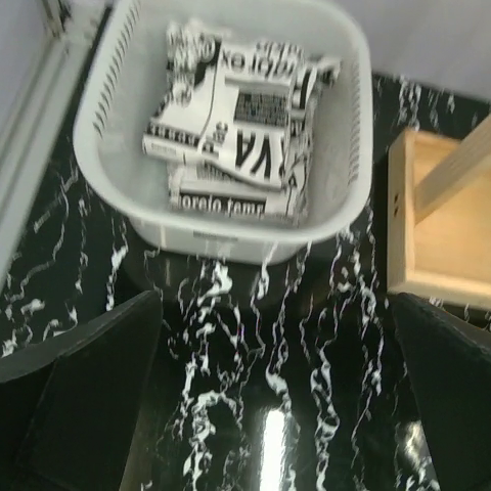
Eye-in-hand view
For the quickest grab of the white basket at (356, 134), should the gripper parked at the left or right edge of the picture be used?
right

If I flick the white basket at (356, 134) sideways toward whichever left-or-right border of the image is closest, does it go left or right?
right

